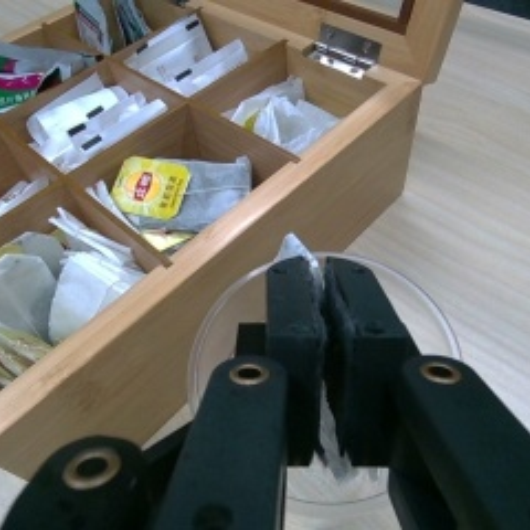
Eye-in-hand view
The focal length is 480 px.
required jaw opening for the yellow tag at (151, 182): 3.2 cm
